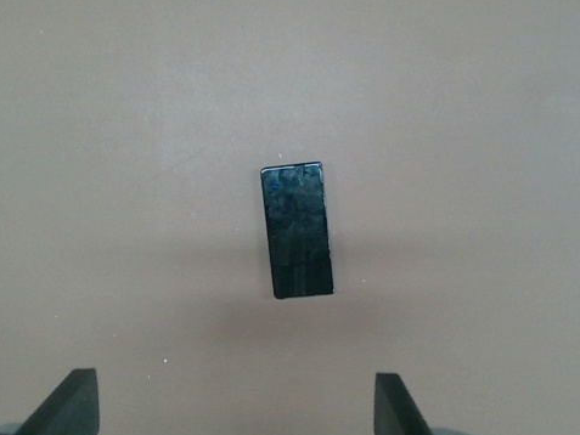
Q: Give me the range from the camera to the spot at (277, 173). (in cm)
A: 54.5 cm, roughly.
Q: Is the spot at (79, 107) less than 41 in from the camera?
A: Yes.
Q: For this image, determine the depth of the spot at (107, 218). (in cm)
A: I'd estimate 54.9 cm.
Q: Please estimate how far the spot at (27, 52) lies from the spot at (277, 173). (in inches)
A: Around 12.6 in.
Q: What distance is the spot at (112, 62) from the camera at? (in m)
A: Somewhere near 0.531 m.
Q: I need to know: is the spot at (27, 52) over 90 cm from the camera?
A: No.
